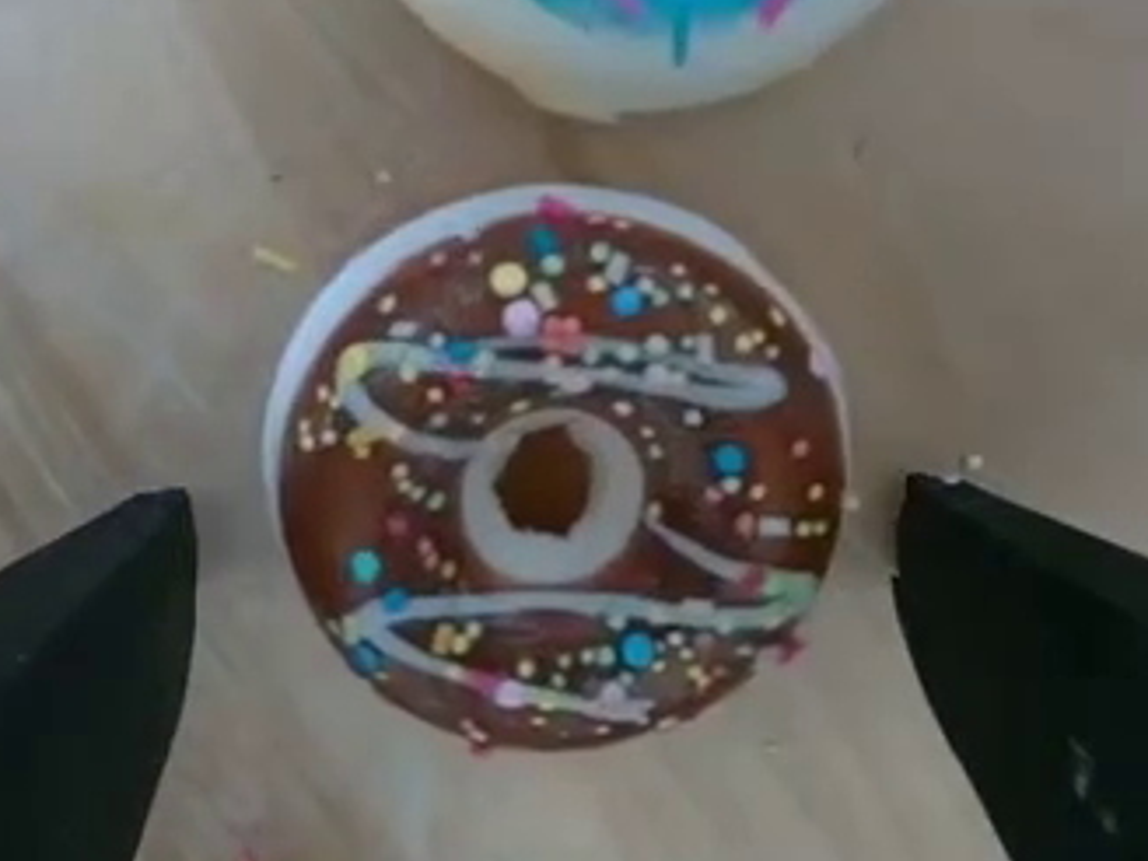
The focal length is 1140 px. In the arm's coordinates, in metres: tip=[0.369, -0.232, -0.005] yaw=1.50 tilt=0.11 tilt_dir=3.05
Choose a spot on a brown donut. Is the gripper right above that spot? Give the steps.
Brown donut: at (551, 467)
Spot straight below the gripper: (537, 508)
Error right in the picture ≈ 0.000 m
Error up in the picture ≈ 0.009 m
Picture right, in the arm's axes = (cos(yaw), sin(yaw)) = (cos(1.50), sin(1.50)) = (0.071, 0.997)
Picture up, in the arm's axes = (-sin(yaw), cos(yaw)) = (-0.997, 0.071)
Move = error right · picture right + error up · picture up = 0.000 · (0.071, 0.997) + 0.009 · (-0.997, 0.071) = (-0.009, 0.001) m
New position = tip + move = (0.369, -0.232) + (-0.009, 0.001) = (0.360, -0.231) m
Length of the move = √((-0.009)² + 0.001²) = 0.009 m
Lined up (within 0.02 m)? 0.009 < 0.02, so yes
